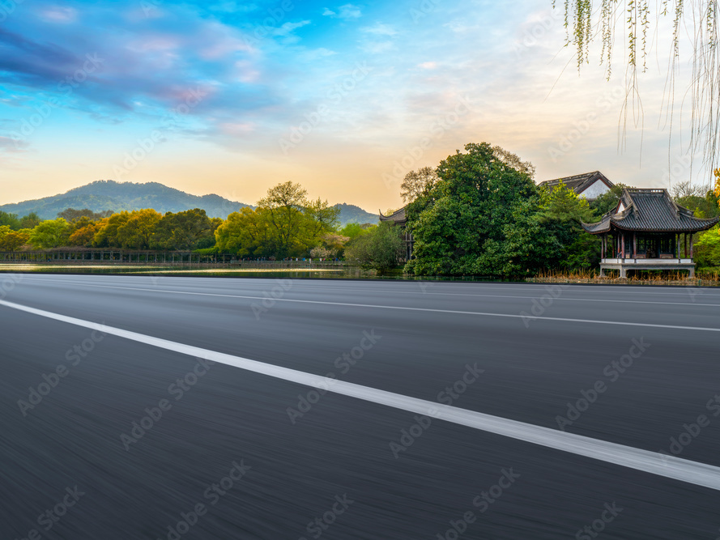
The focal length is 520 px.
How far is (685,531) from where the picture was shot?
1.76 metres

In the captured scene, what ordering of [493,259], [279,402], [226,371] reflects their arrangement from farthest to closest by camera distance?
[493,259] → [226,371] → [279,402]

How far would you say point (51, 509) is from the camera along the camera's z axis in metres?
2.10

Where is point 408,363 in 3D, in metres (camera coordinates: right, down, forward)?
(0.47, 0.91, 5.05)

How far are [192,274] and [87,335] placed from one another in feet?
130

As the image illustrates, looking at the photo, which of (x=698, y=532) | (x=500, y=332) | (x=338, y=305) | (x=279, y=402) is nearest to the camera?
(x=698, y=532)

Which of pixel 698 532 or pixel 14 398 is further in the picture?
pixel 14 398

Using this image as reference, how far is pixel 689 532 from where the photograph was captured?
176 centimetres

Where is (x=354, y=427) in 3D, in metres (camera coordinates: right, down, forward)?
(-0.03, 0.90, 3.02)

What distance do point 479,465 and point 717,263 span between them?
38.2 m

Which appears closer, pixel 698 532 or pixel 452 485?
pixel 698 532

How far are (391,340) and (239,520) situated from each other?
15.7 feet

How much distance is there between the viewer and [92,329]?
7963 mm

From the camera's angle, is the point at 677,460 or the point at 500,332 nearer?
the point at 677,460

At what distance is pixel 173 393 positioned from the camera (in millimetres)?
3912

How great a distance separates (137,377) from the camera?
14.9ft

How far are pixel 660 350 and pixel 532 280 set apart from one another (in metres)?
28.8

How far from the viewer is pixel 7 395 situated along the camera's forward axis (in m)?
4.04

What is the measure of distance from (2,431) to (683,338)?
7179mm

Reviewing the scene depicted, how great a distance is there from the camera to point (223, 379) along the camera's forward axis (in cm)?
439

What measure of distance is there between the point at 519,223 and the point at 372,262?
61.1ft

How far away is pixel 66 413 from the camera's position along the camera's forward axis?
3471 millimetres

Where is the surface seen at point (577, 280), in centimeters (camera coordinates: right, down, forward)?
(1342, 65, 3212)
